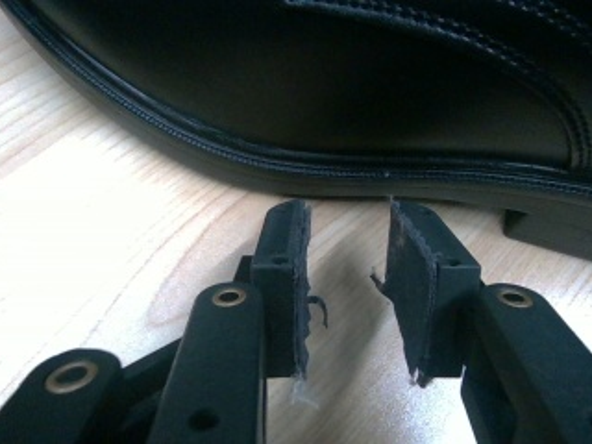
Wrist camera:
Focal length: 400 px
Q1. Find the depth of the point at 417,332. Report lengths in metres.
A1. About 0.082 m.

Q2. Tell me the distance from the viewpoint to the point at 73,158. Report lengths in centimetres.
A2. About 14.1 cm.

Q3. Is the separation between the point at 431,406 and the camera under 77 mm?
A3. No.

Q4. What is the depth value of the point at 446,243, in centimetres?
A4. About 8.2 cm.

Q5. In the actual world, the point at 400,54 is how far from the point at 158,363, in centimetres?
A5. About 8.1 cm.

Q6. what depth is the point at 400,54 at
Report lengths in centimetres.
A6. About 9.1 cm.

